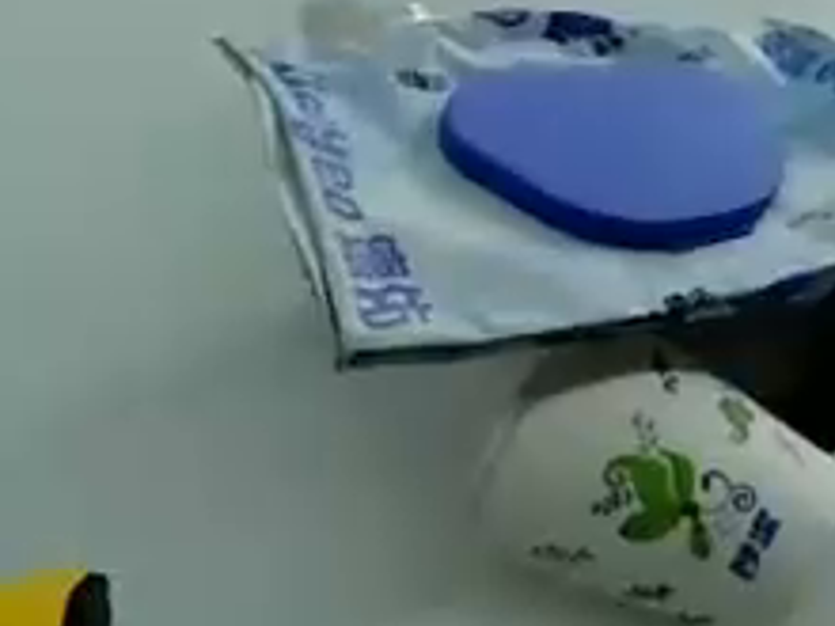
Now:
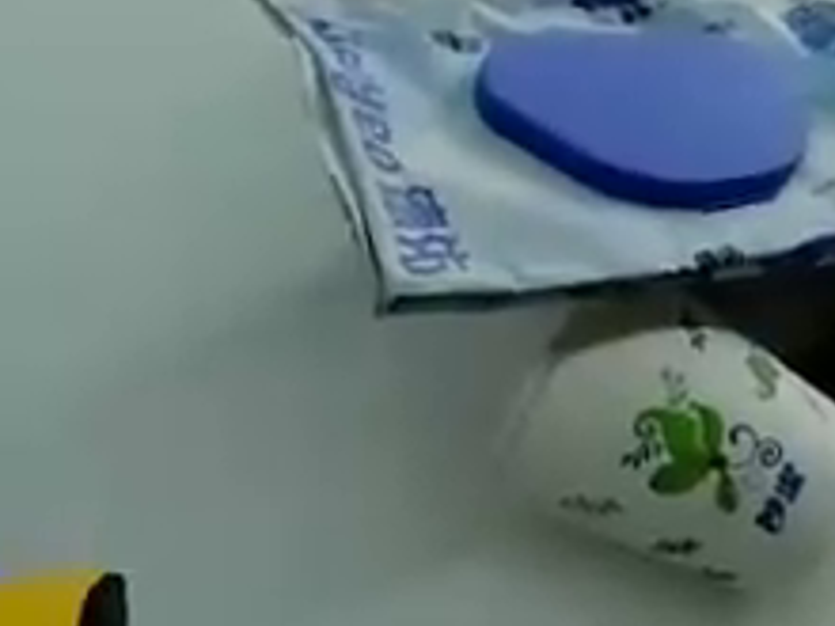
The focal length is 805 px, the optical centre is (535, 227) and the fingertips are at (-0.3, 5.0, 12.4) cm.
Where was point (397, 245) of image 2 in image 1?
[356, 298]
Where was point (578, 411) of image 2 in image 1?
[548, 459]
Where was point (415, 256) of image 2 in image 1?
[374, 308]
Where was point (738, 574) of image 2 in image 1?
[714, 619]
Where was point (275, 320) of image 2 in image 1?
[250, 350]
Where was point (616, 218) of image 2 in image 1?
[585, 261]
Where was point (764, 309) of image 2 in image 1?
[739, 348]
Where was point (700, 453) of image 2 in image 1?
[671, 501]
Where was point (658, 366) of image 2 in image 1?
[629, 411]
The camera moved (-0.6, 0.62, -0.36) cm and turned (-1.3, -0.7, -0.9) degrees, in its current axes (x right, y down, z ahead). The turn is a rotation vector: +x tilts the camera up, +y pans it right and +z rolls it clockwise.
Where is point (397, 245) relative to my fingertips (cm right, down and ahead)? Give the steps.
Match in image 1: (356, 298)
Lens distortion: too large to triangulate
Depth ~ 16.6 cm
Right of the camera = (x - centre x) * depth / focal length = (397 - 535) * 16.6 / 805 = -2.8 cm
Down from the camera = (y - centre y) * depth / focal length = (245 - 227) * 16.6 / 805 = 0.4 cm
Offset = (right, down, depth) - fingertips = (-2.8, 0.4, 16.6) - (-0.3, 5.0, 12.4) = (-2.5, -4.6, 4.2) cm
Would the fingertips close on that exact spot? no
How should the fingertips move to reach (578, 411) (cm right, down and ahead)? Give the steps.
Match in image 1: (548, 459)
Lens distortion: too large to triangulate
Depth ~ 18.3 cm
Right of the camera = (x - centre x) * depth / focal length = (578 - 535) * 18.3 / 805 = 1.0 cm
Down from the camera = (y - centre y) * depth / focal length = (411 - 227) * 18.3 / 805 = 4.2 cm
Offset = (right, down, depth) - fingertips = (1.0, 4.2, 18.3) - (-0.3, 5.0, 12.4) = (1.3, -0.8, 5.9) cm
Would the fingertips close on that exact spot? no
